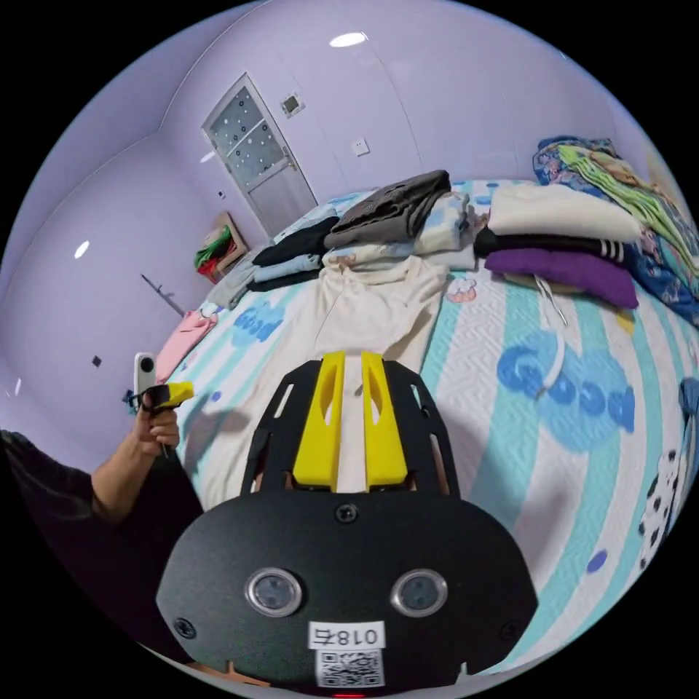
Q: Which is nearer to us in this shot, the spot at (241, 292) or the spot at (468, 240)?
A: The spot at (468, 240)
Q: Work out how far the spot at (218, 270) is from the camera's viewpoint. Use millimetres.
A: 1644 millimetres
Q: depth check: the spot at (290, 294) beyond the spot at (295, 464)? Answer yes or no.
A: Yes
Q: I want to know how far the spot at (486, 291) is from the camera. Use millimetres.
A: 273 millimetres
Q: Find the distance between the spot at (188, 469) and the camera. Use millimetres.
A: 285 millimetres
